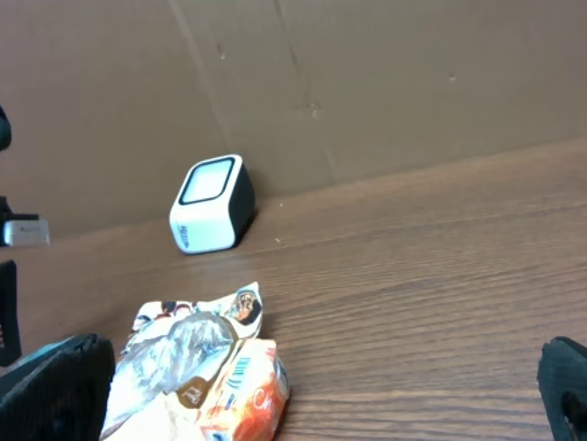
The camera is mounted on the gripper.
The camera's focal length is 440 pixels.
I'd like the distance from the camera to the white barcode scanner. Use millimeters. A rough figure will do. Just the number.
558
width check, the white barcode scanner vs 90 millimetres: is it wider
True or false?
true
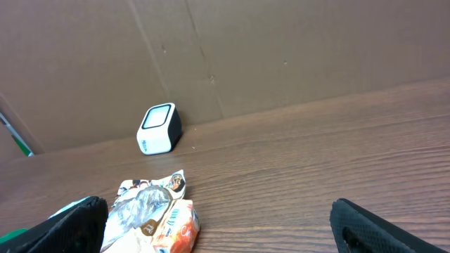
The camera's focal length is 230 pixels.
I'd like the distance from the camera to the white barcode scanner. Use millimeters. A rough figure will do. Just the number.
557
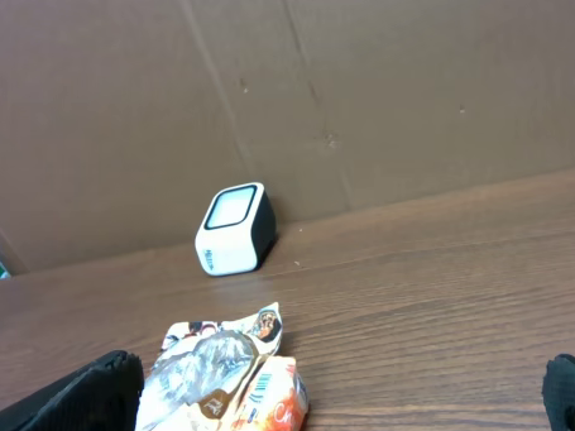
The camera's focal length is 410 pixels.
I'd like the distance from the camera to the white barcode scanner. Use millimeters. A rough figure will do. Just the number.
556
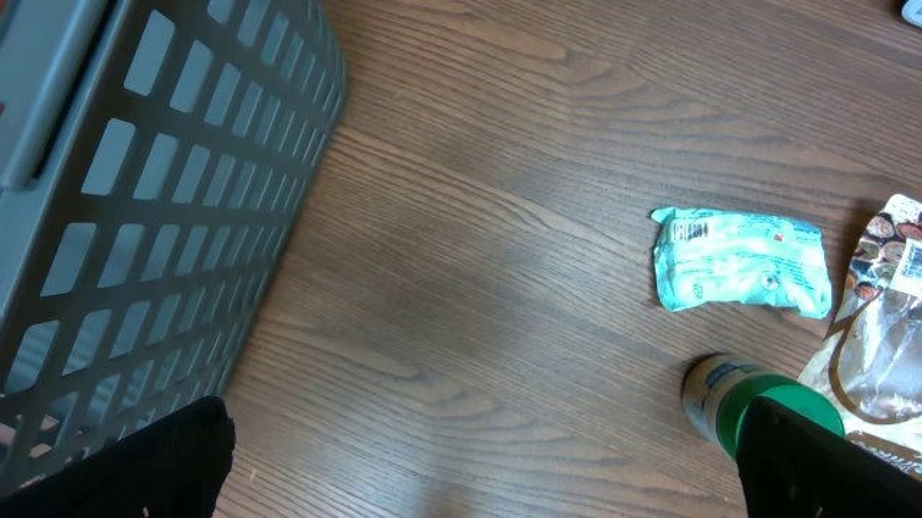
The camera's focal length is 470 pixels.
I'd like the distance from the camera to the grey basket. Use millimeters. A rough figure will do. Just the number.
180
